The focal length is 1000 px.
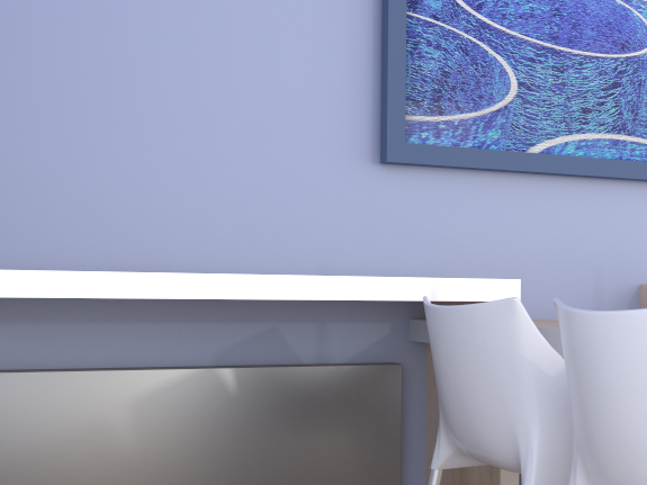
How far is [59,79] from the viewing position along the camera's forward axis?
9.04 feet

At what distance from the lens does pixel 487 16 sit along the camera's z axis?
10.3ft

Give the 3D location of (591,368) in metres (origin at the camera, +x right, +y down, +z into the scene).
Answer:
(0.47, 0.22, 1.72)

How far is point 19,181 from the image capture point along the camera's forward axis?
271 centimetres

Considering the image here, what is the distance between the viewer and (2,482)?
8.46ft

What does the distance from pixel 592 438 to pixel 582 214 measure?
167 centimetres

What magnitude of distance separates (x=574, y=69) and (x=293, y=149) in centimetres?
100

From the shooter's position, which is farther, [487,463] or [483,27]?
[483,27]

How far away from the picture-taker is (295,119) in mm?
2985

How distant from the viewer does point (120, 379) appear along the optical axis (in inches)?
106

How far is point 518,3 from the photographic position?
3.19 m

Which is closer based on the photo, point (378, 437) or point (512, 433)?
point (512, 433)

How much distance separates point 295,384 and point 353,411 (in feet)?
0.66

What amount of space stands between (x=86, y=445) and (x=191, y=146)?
2.86ft

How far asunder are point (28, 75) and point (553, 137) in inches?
63.3

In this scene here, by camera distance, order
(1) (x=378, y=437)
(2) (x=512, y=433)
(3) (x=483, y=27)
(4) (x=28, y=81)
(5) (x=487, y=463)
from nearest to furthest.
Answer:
(2) (x=512, y=433), (5) (x=487, y=463), (4) (x=28, y=81), (1) (x=378, y=437), (3) (x=483, y=27)

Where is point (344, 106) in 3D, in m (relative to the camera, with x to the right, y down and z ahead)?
(0.07, -0.41, 3.04)

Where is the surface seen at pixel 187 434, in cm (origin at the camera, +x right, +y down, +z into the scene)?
(-37, 53, 275)

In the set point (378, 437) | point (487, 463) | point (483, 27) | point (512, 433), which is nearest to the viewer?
point (512, 433)

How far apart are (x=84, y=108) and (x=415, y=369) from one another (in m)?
1.25

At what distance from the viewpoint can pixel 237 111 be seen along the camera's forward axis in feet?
9.59

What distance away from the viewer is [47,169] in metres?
2.73
